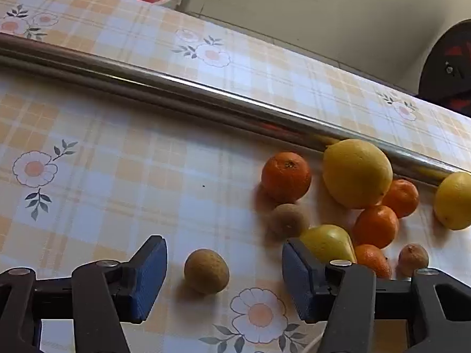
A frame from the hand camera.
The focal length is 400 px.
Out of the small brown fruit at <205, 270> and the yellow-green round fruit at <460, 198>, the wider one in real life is the yellow-green round fruit.
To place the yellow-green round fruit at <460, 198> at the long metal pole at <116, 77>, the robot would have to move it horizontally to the left in the image.
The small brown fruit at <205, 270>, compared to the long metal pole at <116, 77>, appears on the right side in the image.
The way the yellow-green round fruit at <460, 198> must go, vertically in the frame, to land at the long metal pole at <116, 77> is up.
